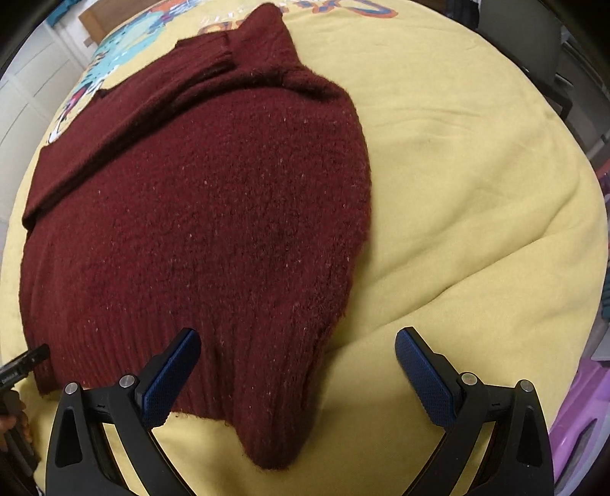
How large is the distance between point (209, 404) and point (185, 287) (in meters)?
0.071

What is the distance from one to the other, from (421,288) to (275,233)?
0.084m

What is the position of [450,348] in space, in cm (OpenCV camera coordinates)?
(8.0, 4.6, 10.1)

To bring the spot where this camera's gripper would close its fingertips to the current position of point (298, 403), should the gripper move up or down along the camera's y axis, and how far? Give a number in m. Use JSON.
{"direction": "down", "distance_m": 0.031}

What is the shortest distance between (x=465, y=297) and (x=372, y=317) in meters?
0.057

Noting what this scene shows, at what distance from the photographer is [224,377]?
115mm

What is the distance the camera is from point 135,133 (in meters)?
0.159

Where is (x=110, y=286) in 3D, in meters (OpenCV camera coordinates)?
(-0.136, 0.018, 0.128)

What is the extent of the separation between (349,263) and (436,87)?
0.192 meters

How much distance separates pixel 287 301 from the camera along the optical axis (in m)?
0.108

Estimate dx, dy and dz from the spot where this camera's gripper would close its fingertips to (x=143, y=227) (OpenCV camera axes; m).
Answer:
(-0.107, -0.059, 0.003)

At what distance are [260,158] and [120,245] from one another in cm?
11.8

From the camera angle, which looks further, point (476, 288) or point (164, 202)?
point (164, 202)

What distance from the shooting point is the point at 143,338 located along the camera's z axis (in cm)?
12.2

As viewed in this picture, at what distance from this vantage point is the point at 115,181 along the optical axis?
0.150 m

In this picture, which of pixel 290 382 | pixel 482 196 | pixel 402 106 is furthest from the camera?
pixel 402 106

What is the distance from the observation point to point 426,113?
0.446ft

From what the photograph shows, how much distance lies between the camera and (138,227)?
0.133 m

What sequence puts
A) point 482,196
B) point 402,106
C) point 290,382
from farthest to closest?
point 402,106, point 482,196, point 290,382

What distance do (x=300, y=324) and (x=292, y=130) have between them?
0.116m

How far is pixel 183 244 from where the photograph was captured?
0.126 m

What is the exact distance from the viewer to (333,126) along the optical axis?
0.131 metres

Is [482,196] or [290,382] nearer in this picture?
[290,382]

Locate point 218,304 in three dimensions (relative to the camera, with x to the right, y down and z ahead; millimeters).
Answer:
(-44, 23, 119)

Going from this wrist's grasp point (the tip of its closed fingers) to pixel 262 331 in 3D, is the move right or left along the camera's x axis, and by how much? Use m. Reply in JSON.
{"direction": "left", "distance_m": 0.019}

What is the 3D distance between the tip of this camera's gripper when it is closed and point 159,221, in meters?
0.111

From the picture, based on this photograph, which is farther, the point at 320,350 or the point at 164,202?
the point at 164,202
